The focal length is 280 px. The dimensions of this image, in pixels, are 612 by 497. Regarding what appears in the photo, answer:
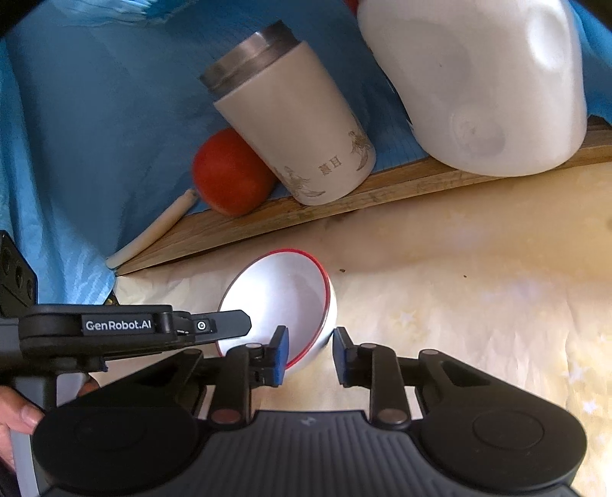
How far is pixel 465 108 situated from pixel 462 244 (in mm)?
98

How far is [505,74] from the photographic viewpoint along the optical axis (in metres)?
0.066

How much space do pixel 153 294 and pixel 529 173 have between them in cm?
47.8

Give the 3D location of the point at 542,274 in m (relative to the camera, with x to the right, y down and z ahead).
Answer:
(0.142, 0.006, 0.129)

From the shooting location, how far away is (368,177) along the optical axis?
170 mm

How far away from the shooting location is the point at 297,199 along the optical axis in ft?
0.629

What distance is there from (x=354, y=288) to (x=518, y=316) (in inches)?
4.71

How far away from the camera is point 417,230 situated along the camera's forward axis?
0.187 m

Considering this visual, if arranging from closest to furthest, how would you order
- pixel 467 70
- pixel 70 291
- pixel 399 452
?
pixel 399 452 < pixel 467 70 < pixel 70 291

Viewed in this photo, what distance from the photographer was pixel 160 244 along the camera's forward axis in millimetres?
328

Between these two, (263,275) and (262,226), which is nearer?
(263,275)

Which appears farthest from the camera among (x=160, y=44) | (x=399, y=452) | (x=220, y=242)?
(x=220, y=242)

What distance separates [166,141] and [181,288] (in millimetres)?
192

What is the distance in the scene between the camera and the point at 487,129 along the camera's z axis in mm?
92

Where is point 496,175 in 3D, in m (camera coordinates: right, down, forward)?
(0.091, -0.043, 0.111)

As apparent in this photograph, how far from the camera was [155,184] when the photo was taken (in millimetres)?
318

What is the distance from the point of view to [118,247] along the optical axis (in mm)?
389

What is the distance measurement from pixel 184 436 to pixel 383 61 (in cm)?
15.4

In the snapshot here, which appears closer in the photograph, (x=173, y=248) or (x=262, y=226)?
(x=262, y=226)

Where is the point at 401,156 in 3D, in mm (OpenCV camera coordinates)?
(57, -68, 161)

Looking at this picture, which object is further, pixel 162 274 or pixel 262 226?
pixel 162 274

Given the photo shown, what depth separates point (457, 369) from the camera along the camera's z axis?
0.245 feet

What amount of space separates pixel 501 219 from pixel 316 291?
0.397 ft
